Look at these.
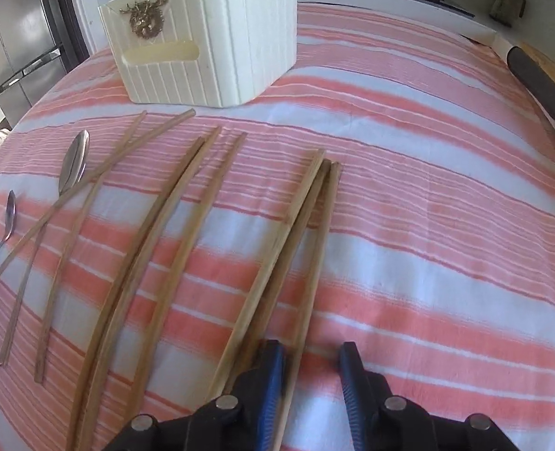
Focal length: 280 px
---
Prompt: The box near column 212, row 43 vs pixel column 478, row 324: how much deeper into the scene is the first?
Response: I'd say 0.055 m.

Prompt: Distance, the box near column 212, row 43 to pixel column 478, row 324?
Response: Straight line: 0.239 m.

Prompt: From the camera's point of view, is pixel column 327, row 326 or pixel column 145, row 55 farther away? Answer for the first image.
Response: Pixel column 145, row 55, it's more distant.

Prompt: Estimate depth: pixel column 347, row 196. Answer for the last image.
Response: Approximately 0.159 m.

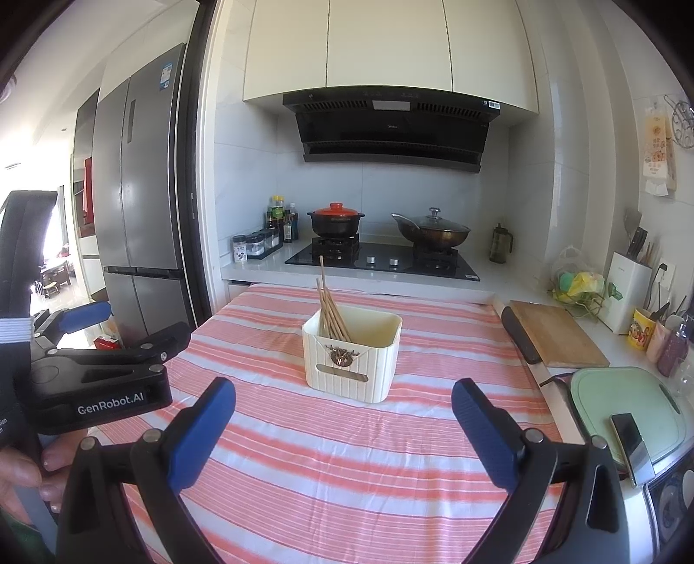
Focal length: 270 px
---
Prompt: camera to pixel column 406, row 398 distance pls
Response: It's roughly 0.462 m from the lens.

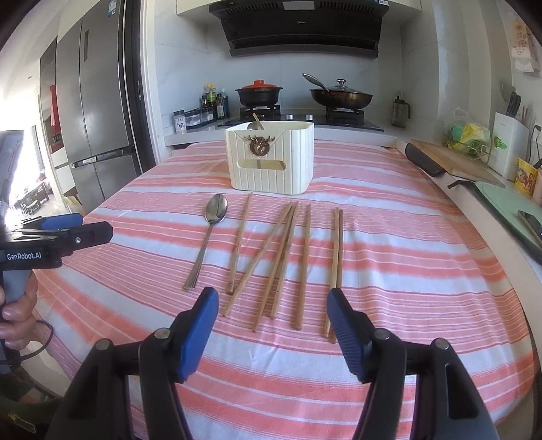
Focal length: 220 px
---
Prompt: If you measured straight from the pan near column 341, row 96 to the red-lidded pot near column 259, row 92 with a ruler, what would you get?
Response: roughly 0.393 m

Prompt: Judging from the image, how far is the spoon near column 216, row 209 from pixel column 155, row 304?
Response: They're about 0.188 m apart.

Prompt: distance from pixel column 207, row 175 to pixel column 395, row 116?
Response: I get 1.167 m.

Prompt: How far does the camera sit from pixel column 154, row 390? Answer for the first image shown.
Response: 0.105 m.

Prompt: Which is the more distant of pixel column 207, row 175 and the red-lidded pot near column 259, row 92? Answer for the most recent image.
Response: It's the red-lidded pot near column 259, row 92.

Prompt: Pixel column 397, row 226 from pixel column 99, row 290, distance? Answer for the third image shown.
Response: About 0.454 m.

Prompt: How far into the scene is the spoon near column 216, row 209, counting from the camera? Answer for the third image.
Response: Its depth is about 0.352 m.

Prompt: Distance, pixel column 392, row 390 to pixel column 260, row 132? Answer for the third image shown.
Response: About 0.386 m.

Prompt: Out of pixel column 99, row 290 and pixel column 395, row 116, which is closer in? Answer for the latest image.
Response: Should be pixel column 99, row 290.

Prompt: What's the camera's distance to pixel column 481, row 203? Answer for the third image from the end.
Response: I'd estimate 0.154 m.

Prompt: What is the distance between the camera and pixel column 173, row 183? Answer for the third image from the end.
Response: Its depth is about 0.174 m.

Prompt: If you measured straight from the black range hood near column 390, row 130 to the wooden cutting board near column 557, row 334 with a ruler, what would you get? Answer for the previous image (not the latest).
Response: Straight line: 1.050 m.

